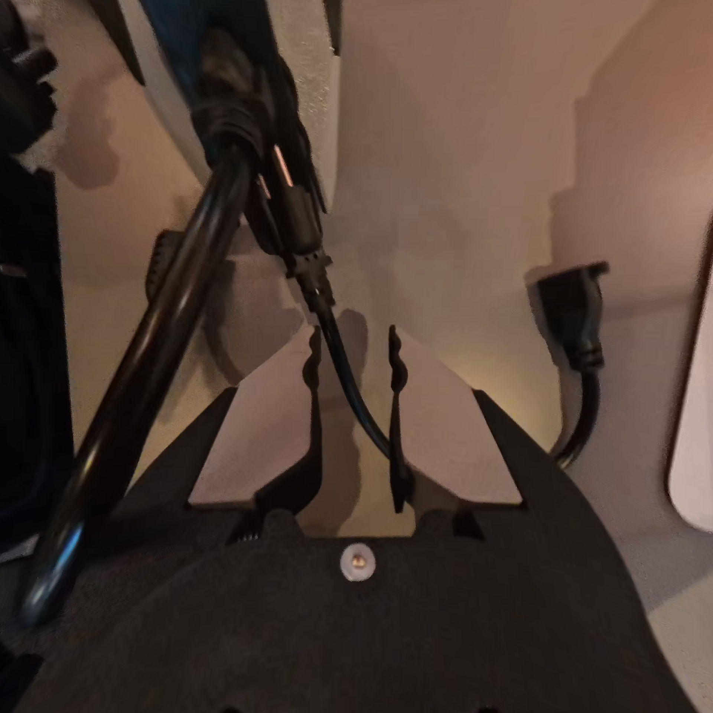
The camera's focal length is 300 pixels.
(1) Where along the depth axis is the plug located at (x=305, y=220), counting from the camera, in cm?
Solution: ~12.9 centimeters
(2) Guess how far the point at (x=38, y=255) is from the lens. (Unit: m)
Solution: ~0.277 meters
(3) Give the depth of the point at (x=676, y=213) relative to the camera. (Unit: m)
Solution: ~0.194 meters
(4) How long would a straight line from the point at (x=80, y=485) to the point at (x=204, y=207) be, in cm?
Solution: ~7.7 centimeters
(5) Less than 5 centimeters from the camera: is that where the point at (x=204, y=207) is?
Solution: No
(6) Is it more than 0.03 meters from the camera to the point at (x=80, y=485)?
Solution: Yes
